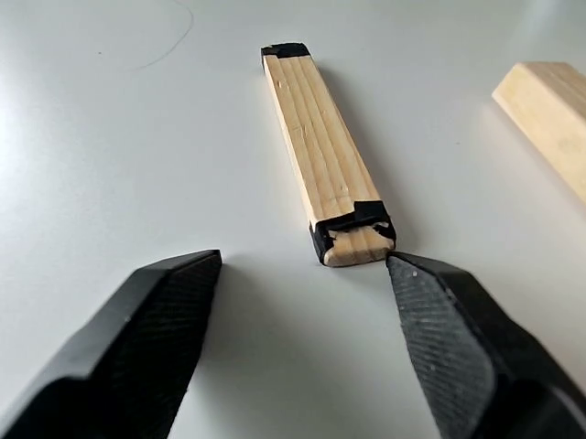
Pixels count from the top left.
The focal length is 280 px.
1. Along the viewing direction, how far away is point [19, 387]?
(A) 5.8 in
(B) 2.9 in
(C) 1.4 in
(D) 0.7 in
B
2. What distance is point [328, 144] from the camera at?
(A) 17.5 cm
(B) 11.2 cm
B
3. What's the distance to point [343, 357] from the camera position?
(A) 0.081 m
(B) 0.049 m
A
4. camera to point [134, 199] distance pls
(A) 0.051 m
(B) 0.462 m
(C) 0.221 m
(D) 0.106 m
D
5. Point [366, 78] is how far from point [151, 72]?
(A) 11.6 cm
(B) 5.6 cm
A
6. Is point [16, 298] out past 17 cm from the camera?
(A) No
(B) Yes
A
